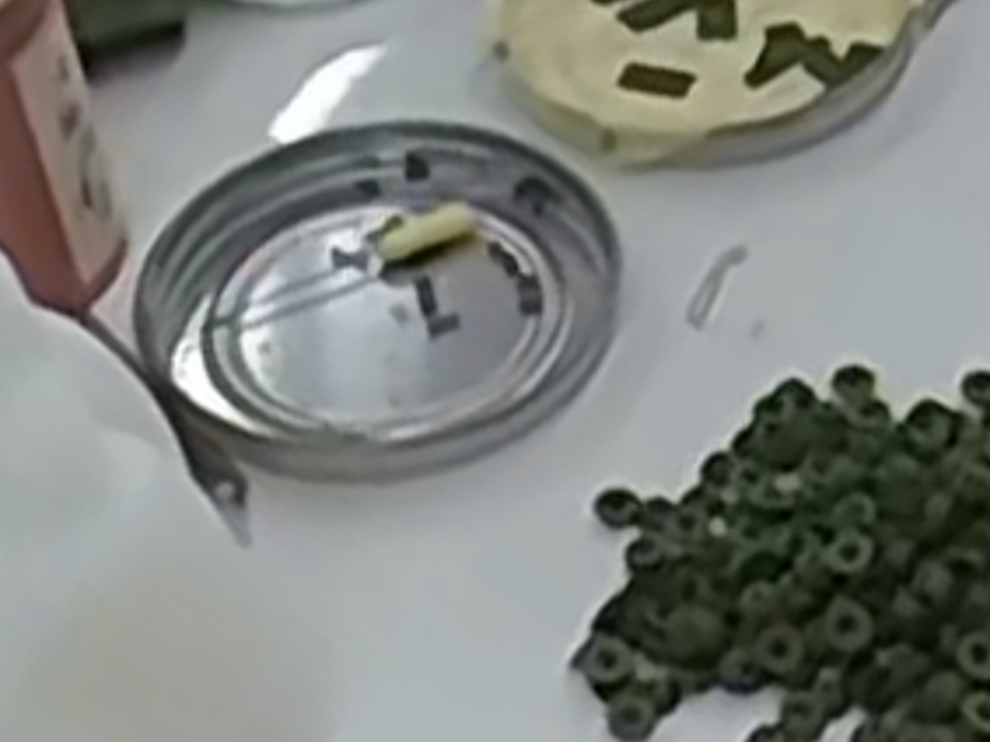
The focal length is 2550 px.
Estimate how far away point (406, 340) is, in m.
0.430
